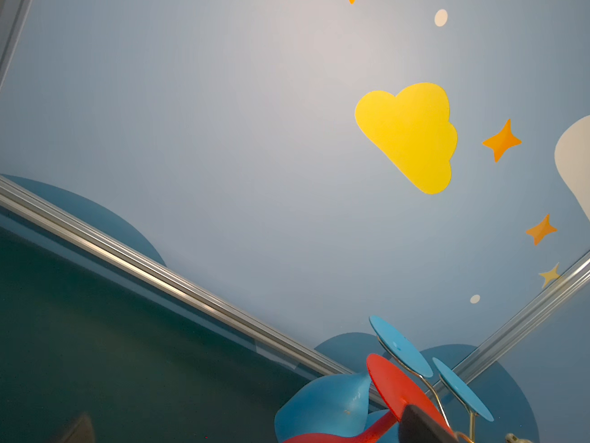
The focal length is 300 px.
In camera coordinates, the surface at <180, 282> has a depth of 53 centimeters.
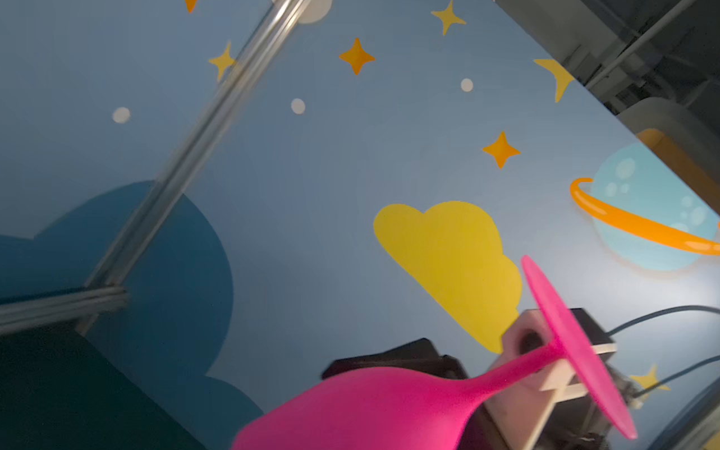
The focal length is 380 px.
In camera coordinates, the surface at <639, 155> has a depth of 66 centimeters.
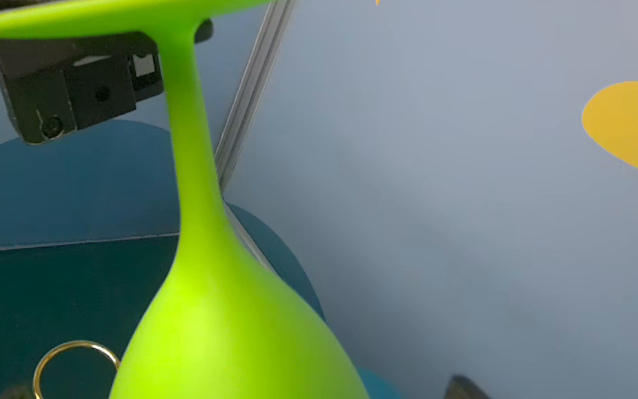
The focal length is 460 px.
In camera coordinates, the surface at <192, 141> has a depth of 9 centimeters.
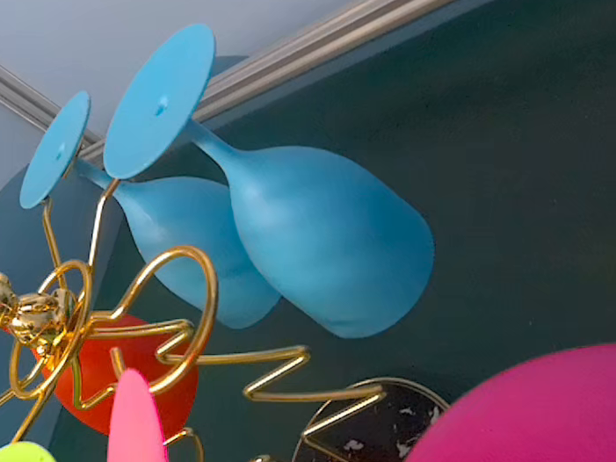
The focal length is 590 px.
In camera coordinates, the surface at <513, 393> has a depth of 15 centimeters.
